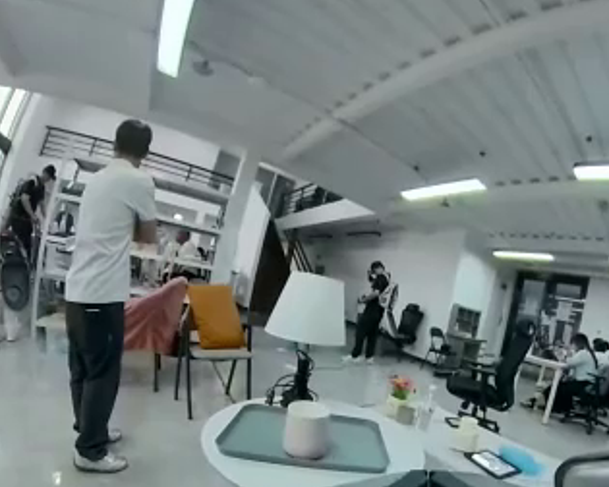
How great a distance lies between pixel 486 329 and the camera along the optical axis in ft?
14.417

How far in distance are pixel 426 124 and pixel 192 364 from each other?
11.263 ft

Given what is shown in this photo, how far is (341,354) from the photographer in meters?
4.303

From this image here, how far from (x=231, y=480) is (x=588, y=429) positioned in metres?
3.792

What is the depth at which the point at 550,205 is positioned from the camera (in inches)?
124.79

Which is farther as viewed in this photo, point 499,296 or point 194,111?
point 499,296

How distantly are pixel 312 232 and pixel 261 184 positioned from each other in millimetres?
1485

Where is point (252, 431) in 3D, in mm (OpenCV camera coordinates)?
(-138, 385, 568)

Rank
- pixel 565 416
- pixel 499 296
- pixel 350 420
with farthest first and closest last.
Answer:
pixel 499 296 > pixel 565 416 > pixel 350 420

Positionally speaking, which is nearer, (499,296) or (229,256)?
(229,256)

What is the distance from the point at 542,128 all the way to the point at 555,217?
6.823 feet

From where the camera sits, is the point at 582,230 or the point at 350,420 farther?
the point at 582,230

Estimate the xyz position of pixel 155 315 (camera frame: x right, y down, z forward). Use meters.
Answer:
(-1.155, 0.485, 2.276)

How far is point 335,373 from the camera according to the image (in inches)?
133.20

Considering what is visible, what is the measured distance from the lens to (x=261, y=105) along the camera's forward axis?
354.5 centimetres

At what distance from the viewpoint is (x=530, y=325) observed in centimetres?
180.5

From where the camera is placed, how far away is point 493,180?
3.320 metres

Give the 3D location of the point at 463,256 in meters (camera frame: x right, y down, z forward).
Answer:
(2.682, 0.111, 4.609)

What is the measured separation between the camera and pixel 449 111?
2.543m

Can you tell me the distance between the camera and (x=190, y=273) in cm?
393.3

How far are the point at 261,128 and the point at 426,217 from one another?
3029 millimetres

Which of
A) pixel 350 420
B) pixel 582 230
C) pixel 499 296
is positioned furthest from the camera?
pixel 499 296

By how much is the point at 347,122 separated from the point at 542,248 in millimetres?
3885
